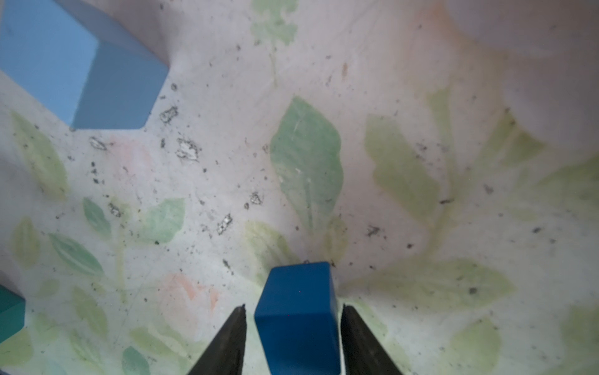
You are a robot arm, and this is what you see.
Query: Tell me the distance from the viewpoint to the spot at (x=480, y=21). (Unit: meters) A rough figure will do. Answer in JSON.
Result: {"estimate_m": 0.07}
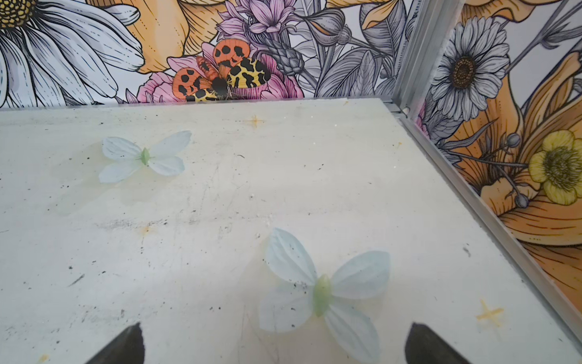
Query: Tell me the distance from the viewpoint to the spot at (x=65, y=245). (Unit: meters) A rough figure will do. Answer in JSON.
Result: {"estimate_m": 0.22}
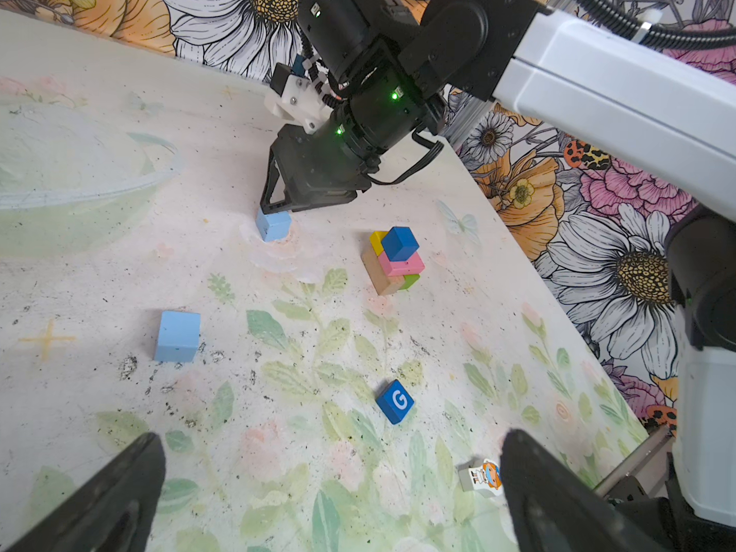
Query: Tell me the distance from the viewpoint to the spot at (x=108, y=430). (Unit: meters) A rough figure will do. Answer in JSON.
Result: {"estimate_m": 0.24}
